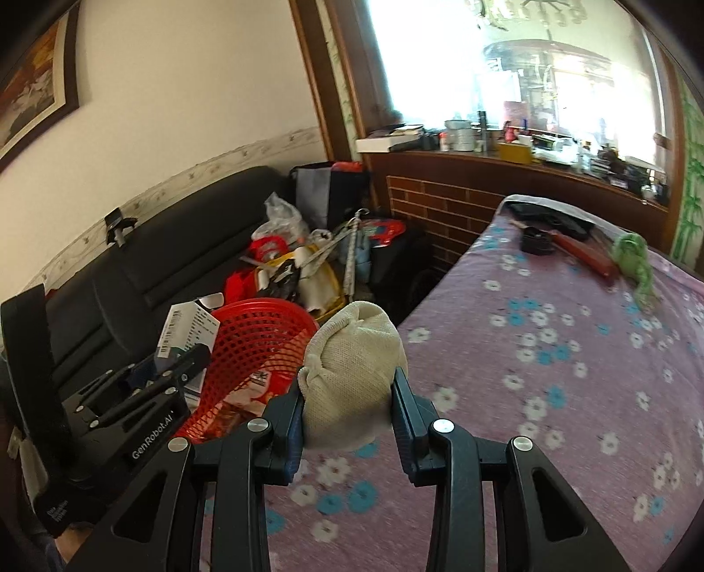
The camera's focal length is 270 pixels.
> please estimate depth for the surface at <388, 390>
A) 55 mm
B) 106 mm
B) 106 mm
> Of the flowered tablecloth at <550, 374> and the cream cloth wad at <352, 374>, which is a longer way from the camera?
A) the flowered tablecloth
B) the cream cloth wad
A) the flowered tablecloth
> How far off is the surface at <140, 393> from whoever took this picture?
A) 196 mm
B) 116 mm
B) 116 mm
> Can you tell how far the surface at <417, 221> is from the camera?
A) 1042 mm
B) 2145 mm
A) 1042 mm
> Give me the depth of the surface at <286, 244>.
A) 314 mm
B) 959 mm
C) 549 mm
B) 959 mm
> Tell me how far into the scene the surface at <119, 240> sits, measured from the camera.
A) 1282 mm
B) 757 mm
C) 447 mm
B) 757 mm
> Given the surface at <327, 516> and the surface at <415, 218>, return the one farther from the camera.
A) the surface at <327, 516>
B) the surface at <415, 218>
B) the surface at <415, 218>
